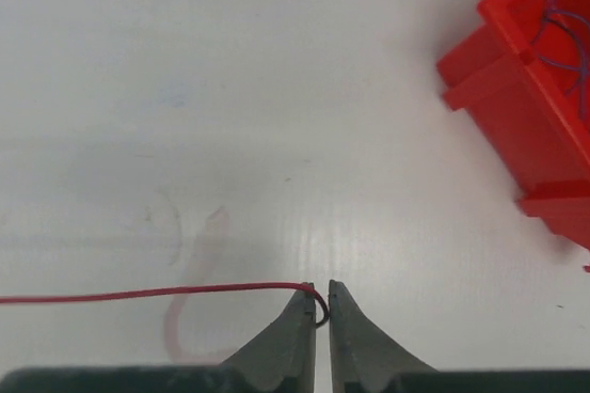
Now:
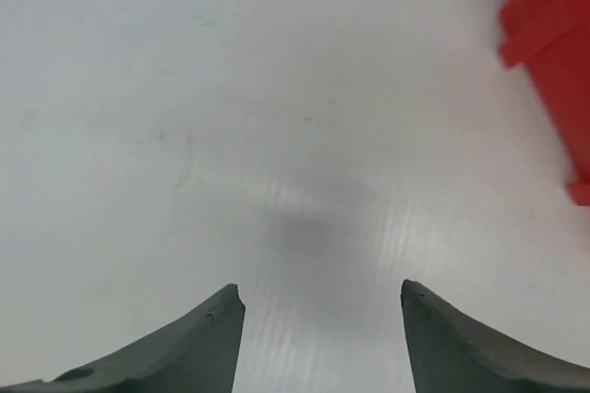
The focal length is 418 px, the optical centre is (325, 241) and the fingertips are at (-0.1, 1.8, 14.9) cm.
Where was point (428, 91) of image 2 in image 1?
[388, 137]
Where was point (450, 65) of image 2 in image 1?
[403, 113]
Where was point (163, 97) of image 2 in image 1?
[145, 181]
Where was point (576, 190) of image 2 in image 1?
[524, 205]
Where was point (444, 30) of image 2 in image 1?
[393, 84]
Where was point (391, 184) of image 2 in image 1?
[366, 222]
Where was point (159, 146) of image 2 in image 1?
[147, 229]
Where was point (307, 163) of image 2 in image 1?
[293, 220]
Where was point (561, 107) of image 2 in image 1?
[502, 140]
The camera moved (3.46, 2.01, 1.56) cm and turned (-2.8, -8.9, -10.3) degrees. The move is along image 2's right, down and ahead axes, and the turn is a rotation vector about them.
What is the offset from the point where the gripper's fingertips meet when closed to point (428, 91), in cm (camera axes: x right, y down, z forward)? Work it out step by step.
In image 1: (388, 137)
Lens distortion: small
With the camera's turn undone = (388, 137) rotated by (2.8, 8.9, 10.3) degrees = (478, 130)
Disparity in x = 478 - 428 = 50 px
Pixels from centre = 478 - 325 = 153 px
Depth = (focal length × move right - pixels from centre × move ahead) / disparity = (418 × 3.46 - 153 × 1.56) / 50 = (1446.28 - 238.68) / 50 = 1207.6 / 50 = 24.2 cm
Right of the camera = (x - centre x) × depth / focal length = (428 - 325) × 24.2 / 418 = 6.0 cm
Down from the camera = (y - centre y) × depth / focal length = (91 - 241) × 24.2 / 418 = -8.7 cm
Offset = (right, down, depth) - fingertips = (6.0, -8.7, 24.2) - (-0.1, 1.8, 14.9) = (6.1, -10.5, 9.3) cm
Between the fingers? no
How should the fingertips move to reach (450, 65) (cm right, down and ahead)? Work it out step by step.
In image 1: (403, 113)
Lens distortion: small
With the camera's turn undone = (403, 113) rotated by (2.8, 8.9, 10.3) degrees = (500, 107)
Disparity in x = 500 - 450 = 50 px
Pixels from centre = 500 - 325 = 175 px
Depth = (focal length × move right - pixels from centre × move ahead) / disparity = (418 × 3.46 - 175 × 1.56) / 50 = (1446.28 - 273) / 50 = 1173.28 / 50 = 23.5 cm
Right of the camera = (x - centre x) × depth / focal length = (450 - 325) × 23.5 / 418 = 7.0 cm
Down from the camera = (y - centre y) × depth / focal length = (65 - 241) × 23.5 / 418 = -9.9 cm
Offset = (right, down, depth) - fingertips = (7.0, -9.9, 23.5) - (-0.1, 1.8, 14.9) = (7.1, -11.7, 8.6) cm
Between the fingers? no
